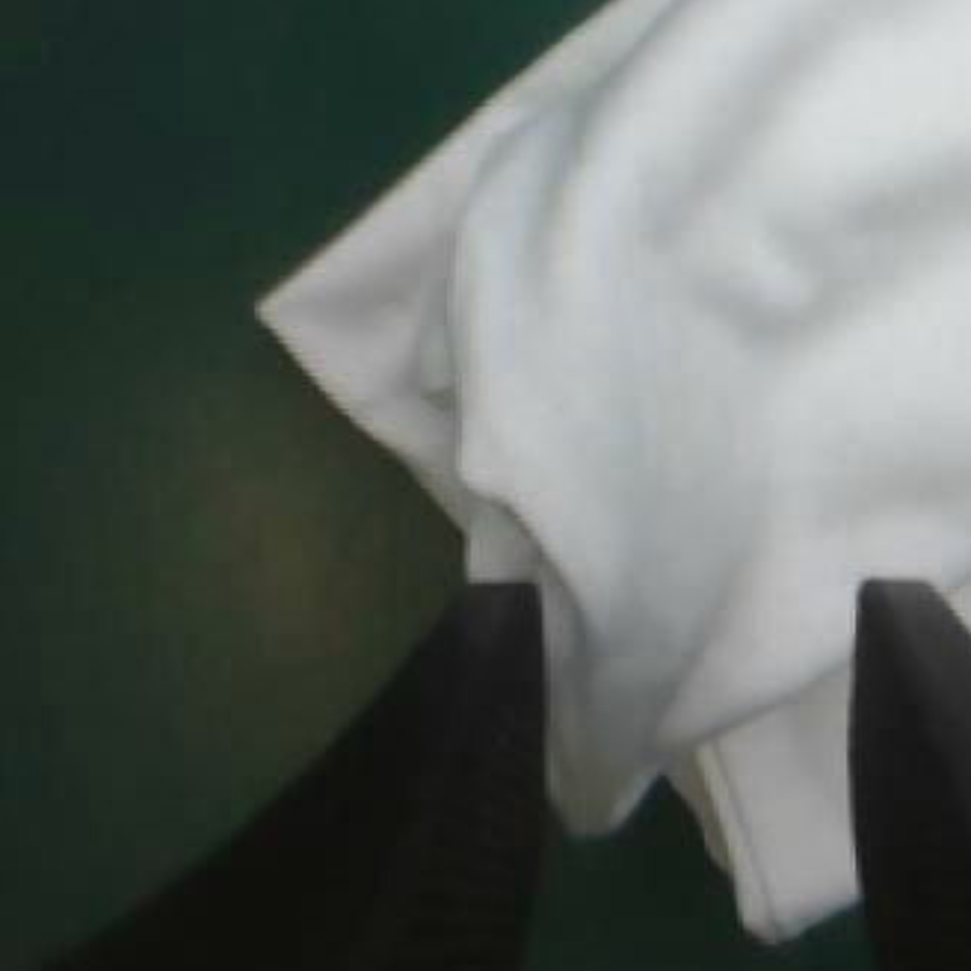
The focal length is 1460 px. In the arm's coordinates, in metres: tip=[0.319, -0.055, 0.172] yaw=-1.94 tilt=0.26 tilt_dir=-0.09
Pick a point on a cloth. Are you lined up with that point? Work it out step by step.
Cloth: at (951, 187)
Spot straight below the gripper: (740, 506)
Gap right in the picture ≈ 0.026 m
Gap up in the picture ≈ 0.037 m
Picture right, in the arm's axes = (cos(yaw), sin(yaw)) = (cos(-1.94), sin(-1.94)) = (-0.361, -0.933)
Picture up, in the arm's axes = (-sin(yaw), cos(yaw)) = (0.933, -0.361)
Move = gap right × picture right + gap up × picture up = 0.026 × (-0.361, -0.933) + 0.037 × (0.933, -0.361) = (0.025, -0.038) m
Goal = tip + move = (0.319, -0.055) + (0.025, -0.038) = (0.344, -0.093) m
Length of the move = √(0.025² + (-0.038)²) = 0.045 m
Lined up (within 0.02 m)? 0.045 ≥ 0.02, so no
